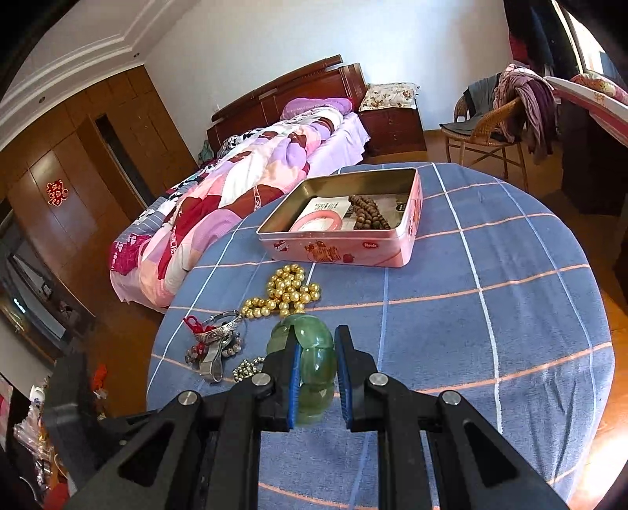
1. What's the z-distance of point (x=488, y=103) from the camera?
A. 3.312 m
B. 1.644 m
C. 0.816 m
C.
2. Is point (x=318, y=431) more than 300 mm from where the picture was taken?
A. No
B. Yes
A.
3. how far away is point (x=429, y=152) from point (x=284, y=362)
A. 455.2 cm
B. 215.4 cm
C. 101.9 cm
B.
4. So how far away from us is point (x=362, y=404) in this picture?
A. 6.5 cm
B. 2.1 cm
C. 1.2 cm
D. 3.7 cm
A.
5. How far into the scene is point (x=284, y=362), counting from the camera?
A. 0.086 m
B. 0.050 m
A.
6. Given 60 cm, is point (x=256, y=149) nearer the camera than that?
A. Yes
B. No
B.
